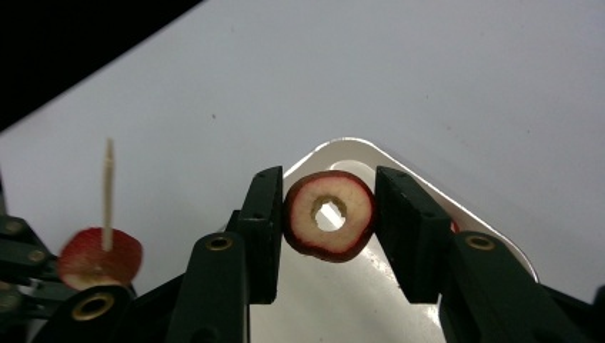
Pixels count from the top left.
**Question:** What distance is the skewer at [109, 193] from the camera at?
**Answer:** 27.5 centimeters

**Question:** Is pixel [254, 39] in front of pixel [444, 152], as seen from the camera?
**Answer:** no

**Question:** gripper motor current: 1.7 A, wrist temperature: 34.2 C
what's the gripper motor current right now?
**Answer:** The gripper motor current is 1.7 A.

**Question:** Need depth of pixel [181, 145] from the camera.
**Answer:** 29.0 centimeters

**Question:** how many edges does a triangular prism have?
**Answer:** Nine

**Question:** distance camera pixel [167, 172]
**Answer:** 27.5 centimeters

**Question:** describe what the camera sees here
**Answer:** A black gripper holds a red-skinned, pale-fleshed round piece with a hole through its middle above a shallow white tray, with a similar red piece on a thin wooden stick at the left.

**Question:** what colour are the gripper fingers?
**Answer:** Black

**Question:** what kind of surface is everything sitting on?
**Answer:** A plain, pale grey-white surface

